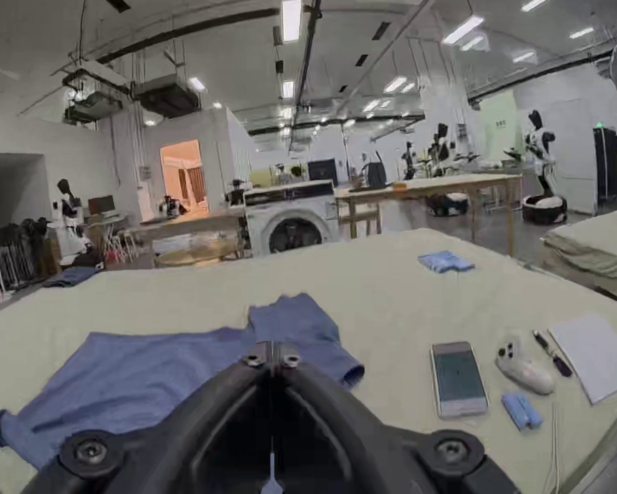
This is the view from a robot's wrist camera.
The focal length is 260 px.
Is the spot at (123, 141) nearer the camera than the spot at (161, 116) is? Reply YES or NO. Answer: YES.
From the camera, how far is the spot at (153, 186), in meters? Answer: 5.91 meters.
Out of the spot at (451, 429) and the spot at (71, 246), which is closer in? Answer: The spot at (451, 429).
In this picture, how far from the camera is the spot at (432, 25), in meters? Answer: 4.93 meters.
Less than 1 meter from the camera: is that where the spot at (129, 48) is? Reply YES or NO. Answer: NO.
